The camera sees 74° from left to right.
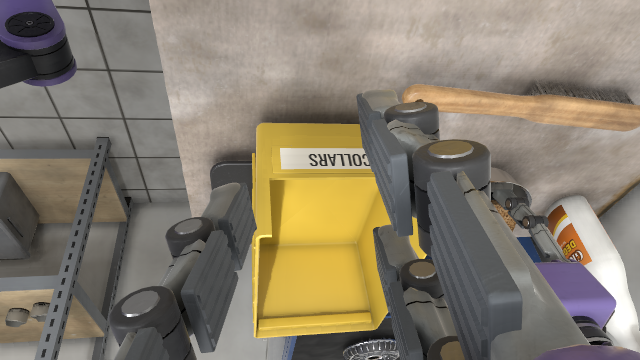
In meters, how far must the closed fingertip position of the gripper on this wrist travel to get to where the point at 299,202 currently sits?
0.356

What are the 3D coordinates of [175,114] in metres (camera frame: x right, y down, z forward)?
(-0.137, -0.062, 0.403)

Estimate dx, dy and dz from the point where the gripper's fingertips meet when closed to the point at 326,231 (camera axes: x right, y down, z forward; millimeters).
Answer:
(13, 53, 415)

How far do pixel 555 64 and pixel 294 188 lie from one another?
0.948 feet

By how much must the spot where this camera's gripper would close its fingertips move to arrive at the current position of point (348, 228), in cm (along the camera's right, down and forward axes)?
(4.2, 4.9, 41.5)

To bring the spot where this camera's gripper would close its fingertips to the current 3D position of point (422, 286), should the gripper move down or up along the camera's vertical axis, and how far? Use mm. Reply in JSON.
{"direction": "down", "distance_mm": 18}

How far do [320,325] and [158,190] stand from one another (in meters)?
1.425

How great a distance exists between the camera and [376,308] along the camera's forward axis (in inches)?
20.25

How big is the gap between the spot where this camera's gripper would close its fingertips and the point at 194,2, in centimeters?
24.3

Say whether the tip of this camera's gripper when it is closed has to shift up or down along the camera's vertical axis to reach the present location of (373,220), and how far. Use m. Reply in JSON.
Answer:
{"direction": "down", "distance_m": 0.035}

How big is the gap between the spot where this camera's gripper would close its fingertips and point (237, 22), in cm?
24.2

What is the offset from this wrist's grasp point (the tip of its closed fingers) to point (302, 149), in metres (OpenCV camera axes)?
(-0.011, -0.042, 0.231)

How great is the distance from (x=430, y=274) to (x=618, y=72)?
41.2 centimetres

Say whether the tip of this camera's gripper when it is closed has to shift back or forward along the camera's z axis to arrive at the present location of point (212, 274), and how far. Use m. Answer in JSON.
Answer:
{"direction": "back", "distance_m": 0.032}

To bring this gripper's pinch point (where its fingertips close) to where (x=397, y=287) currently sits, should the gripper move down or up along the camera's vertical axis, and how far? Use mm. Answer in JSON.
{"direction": "down", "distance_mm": 19}

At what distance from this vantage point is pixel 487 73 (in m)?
0.405

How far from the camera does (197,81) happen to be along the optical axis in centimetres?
37.5

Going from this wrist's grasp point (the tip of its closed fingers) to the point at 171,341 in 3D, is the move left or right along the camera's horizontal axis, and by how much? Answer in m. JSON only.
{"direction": "left", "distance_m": 0.030}

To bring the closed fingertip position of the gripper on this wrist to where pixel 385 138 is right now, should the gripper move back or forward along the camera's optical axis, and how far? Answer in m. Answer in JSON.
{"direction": "back", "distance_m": 0.046}

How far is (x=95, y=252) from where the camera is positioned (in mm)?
1653
